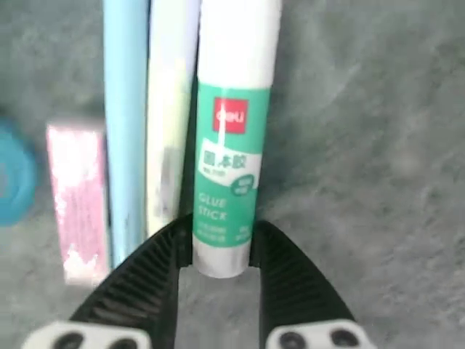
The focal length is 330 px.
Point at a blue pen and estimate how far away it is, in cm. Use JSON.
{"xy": [125, 110], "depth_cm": 9.9}
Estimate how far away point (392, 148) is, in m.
0.110
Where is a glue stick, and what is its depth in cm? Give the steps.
Location: (228, 145)
Edges: (196, 135), (263, 140)
Apparent size = sqrt((263 - 196)^2 + (140 - 135)^2) = 67 px
Physical size ≈ 1.9 cm
Distance = focal length * physical size / apparent size = 330 * 1.9 / 67 = 9.4 cm
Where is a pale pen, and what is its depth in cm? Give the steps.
Location: (168, 130)
Edges: (147, 116), (187, 118)
Apparent size = sqrt((187 - 147)^2 + (118 - 116)^2) = 40 px
Physical size ≈ 1.2 cm
Distance = focal length * physical size / apparent size = 330 * 1.2 / 40 = 9.9 cm
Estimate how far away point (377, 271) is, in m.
0.133
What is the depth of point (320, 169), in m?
0.113
